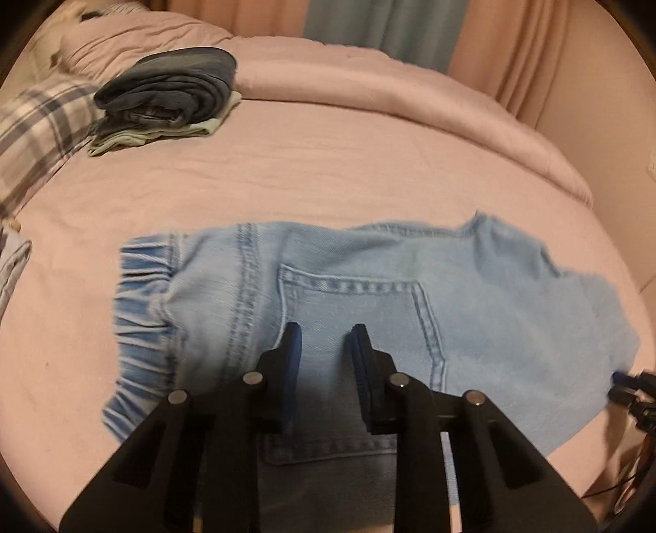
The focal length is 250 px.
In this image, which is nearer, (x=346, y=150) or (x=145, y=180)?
(x=145, y=180)

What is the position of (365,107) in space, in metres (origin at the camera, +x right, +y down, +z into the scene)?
(0.075, -0.311, 0.421)

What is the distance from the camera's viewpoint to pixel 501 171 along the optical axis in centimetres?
38.4

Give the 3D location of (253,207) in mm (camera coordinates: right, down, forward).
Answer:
(-58, -48, 193)

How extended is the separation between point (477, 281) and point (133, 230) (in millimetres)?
270

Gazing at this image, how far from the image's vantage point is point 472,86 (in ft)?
2.864

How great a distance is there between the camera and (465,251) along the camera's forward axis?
0.183 m

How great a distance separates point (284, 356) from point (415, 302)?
88 millimetres

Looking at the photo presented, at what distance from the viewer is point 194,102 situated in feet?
0.785

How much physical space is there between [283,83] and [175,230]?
1.241 feet

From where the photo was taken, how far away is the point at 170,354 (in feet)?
0.279

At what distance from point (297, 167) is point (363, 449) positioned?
0.240 metres

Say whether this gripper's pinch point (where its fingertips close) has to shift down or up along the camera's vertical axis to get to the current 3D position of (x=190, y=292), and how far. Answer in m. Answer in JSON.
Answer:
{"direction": "up", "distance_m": 0.024}

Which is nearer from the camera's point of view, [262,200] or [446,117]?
[262,200]

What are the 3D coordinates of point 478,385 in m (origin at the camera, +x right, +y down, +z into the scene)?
(0.091, 0.070, 0.121)

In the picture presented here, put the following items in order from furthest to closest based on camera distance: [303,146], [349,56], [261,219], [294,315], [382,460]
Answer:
1. [349,56]
2. [303,146]
3. [261,219]
4. [294,315]
5. [382,460]

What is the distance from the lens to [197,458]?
0.048 metres

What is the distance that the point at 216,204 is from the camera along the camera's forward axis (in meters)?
0.189

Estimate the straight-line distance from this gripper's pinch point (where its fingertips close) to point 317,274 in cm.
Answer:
3.2

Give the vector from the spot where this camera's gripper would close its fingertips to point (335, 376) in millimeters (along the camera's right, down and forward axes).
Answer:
(4, 16, -20)

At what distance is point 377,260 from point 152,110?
0.325m

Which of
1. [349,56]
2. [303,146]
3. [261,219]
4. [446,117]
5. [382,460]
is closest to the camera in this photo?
[382,460]

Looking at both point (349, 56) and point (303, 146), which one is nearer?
point (303, 146)

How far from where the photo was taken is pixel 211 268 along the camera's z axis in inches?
4.08

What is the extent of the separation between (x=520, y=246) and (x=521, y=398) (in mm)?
142

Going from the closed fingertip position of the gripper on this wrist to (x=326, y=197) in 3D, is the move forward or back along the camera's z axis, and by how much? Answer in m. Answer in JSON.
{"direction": "forward", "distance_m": 0.084}

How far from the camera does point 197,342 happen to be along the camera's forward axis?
92 millimetres
